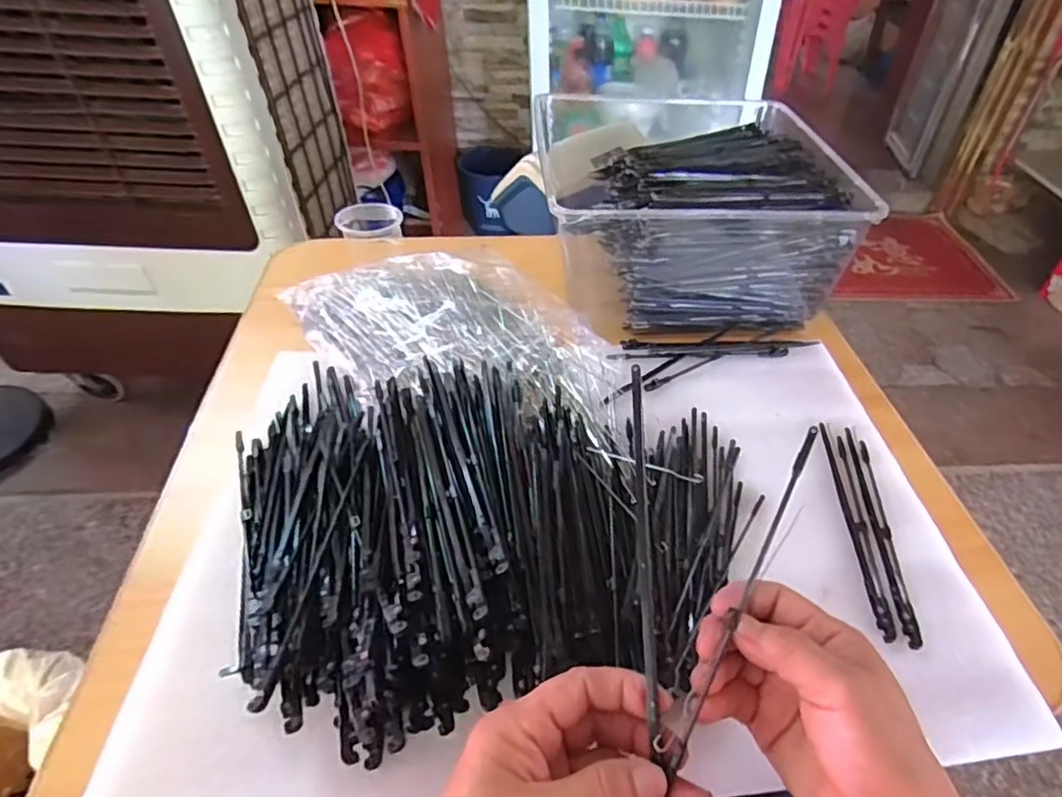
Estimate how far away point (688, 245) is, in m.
0.574
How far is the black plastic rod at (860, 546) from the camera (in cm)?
44.6
